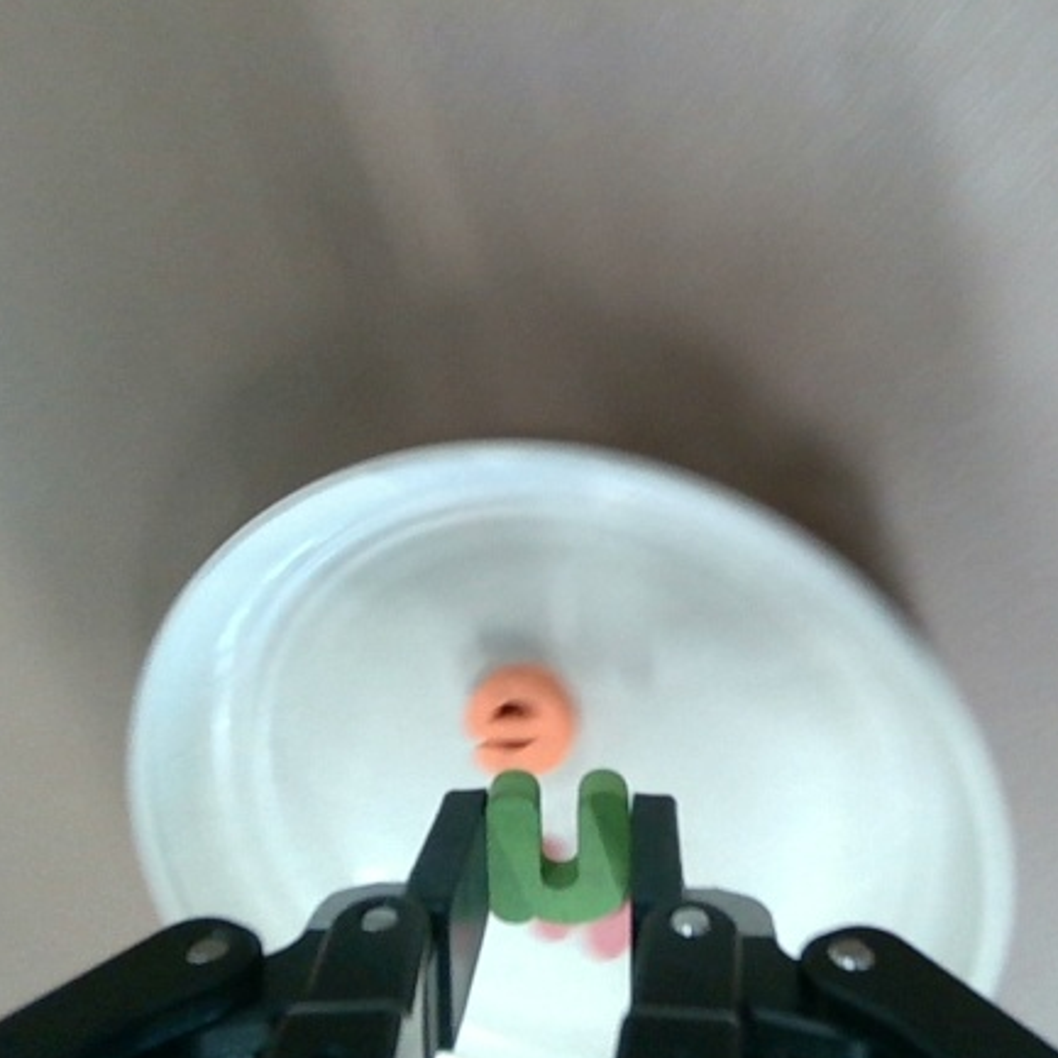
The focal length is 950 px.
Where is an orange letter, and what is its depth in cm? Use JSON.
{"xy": [519, 714], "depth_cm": 21.7}
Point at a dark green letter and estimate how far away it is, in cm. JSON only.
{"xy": [560, 897], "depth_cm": 15.5}
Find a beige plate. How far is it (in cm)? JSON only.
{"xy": [304, 719], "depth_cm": 23.1}
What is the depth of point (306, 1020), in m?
0.093
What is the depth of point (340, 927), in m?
0.116
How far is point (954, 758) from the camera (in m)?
0.189
